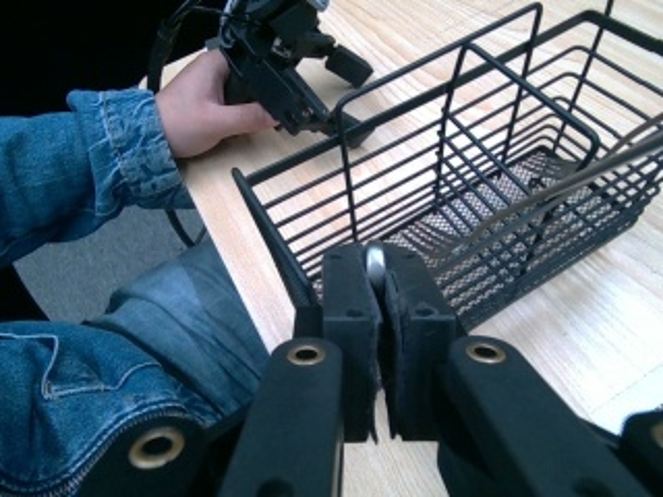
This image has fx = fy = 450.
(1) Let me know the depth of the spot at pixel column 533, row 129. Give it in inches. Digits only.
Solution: 14.0
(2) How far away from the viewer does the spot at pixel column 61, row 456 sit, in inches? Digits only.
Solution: 9.1
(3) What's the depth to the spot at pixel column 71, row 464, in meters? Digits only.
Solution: 0.230
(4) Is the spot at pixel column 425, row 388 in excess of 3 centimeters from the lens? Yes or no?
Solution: yes
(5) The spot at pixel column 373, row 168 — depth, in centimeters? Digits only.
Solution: 36.0
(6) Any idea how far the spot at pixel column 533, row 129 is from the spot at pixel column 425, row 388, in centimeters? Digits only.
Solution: 33.3
